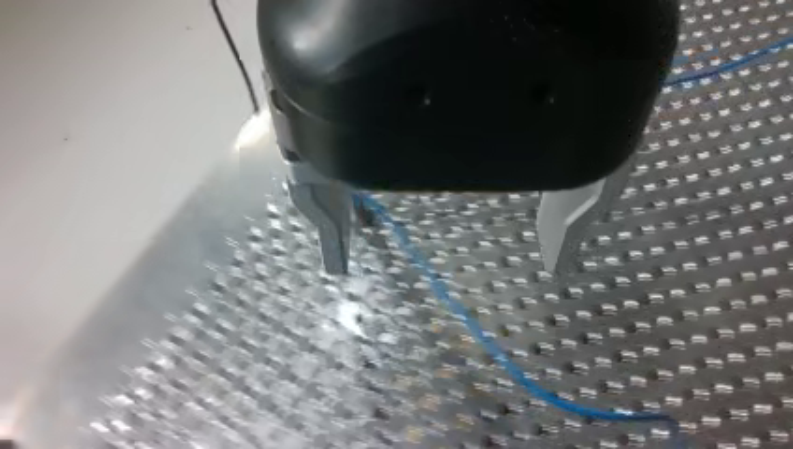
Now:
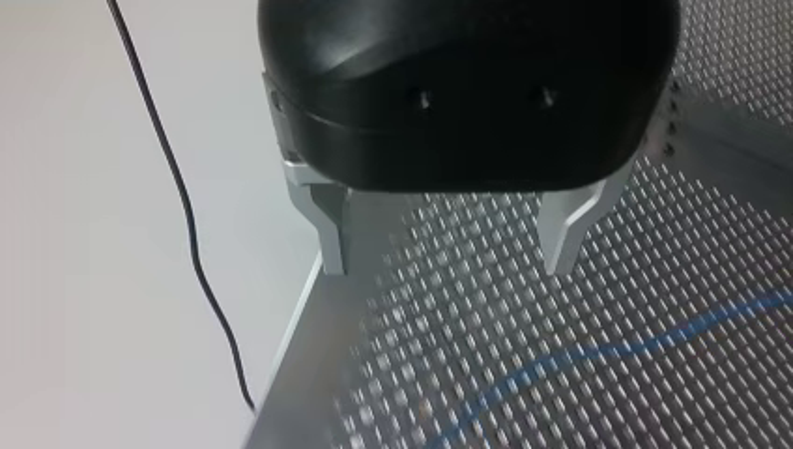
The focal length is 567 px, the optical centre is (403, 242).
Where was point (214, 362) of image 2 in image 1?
[225, 96]
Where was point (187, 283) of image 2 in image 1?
[223, 37]
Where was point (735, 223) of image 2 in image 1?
out of view
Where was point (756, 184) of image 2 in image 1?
out of view
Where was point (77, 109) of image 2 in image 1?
out of view
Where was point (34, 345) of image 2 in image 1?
[99, 72]
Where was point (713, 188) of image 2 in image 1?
out of view
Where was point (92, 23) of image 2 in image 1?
out of view
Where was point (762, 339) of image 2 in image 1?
out of view
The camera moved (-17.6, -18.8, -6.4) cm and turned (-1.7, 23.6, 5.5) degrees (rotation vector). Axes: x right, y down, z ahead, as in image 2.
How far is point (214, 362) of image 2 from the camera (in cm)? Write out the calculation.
Match in image 1: (225, 96)
Lens distortion: small
Corrected for the turn = (225, 96) rotated by (1.7, -23.6, -5.5) degrees = (-114, 71)
Parallax in x = -114 - 214 = -328 px
Pixels from centre = -114 - 403 = -517 px
Depth = (focal length * move right - pixels from centre * move ahead) / parallax = (567 * (-17.6) - (-517) * (-6.4)) / (-328) = (-9979.2 - 3308.8) / (-328) = -13288 / (-328) = 40.5 cm
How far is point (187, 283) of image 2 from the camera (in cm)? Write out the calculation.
Match in image 1: (223, 37)
Lens distortion: small
Corrected for the turn = (223, 37) rotated by (1.7, -23.6, -5.5) degrees = (-127, -6)
Parallax in x = -127 - 187 = -314 px
Pixels from centre = -127 - 403 = -530 px
Depth = (focal length * move right - pixels from centre * move ahead) / parallax = (567 * (-17.6) - (-530) * (-6.4)) / (-314) = (-9979.2 - 3392) / (-314) = -13371.2 / (-314) = 42.6 cm
